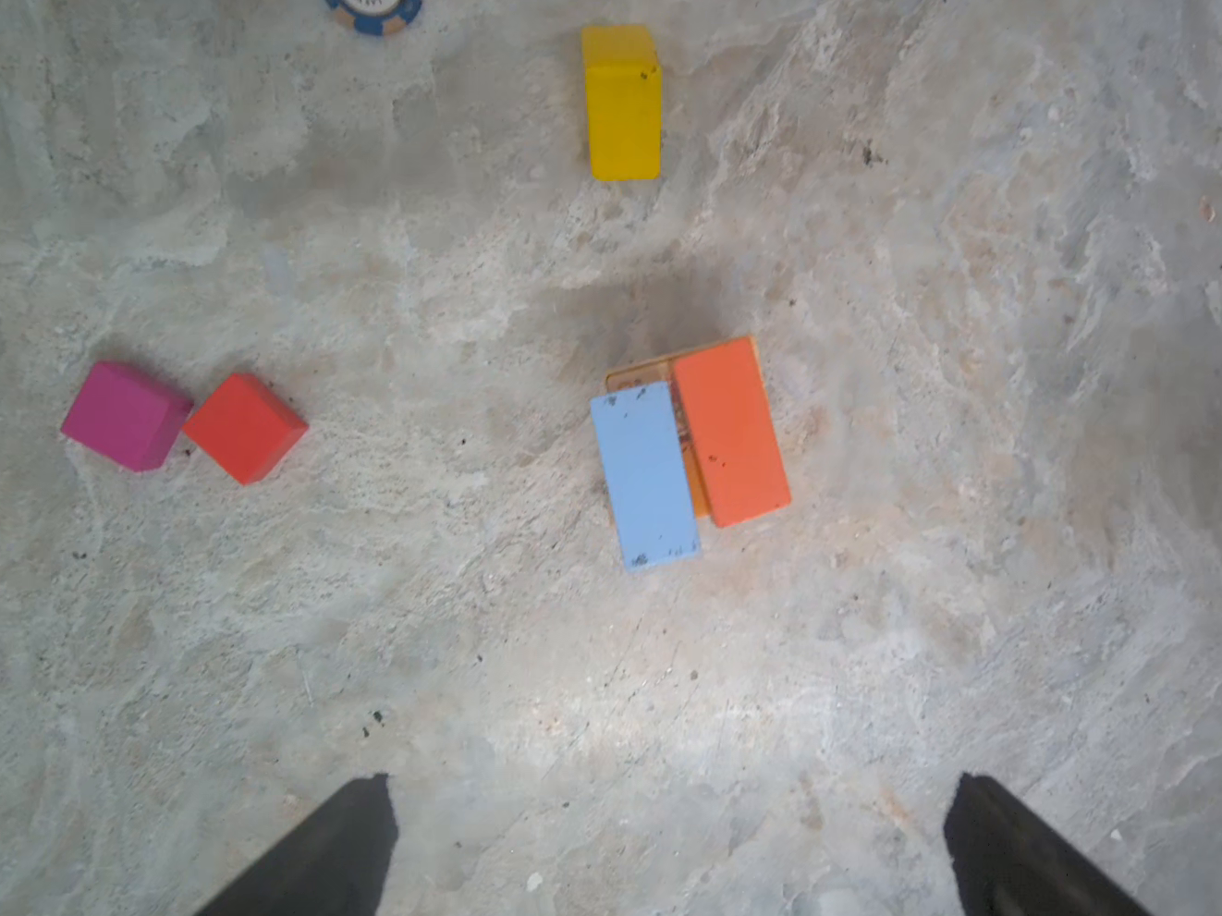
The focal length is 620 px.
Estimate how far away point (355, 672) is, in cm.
27.3
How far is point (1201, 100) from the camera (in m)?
0.299
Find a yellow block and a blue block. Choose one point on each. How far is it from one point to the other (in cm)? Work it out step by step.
Yellow block: pixel (624, 80), depth ≈ 23.9 cm
Blue block: pixel (630, 415), depth ≈ 22.0 cm
Gap in the image plane ≈ 12.2 cm
Depth gap = 23.9 - 22.0 = 1.9 cm
Distance = √(gap in the image plane² + depth gap²) = √(12.2² + 1.9²) = 12.3 cm
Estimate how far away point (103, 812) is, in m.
0.266
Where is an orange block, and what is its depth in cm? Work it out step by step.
Pixel: (716, 377)
Edge pixels: (710, 348), (758, 516)
Apparent span = √((758 - 710)² + (516 - 348)²) = 175 px
Actual span ≈ 6.0 cm
Distance from the camera = focal length · actual span / apparent span = 620 · 6.0 / 175 = 21.3 cm
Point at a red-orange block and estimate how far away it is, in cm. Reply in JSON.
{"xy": [242, 427], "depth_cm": 24.5}
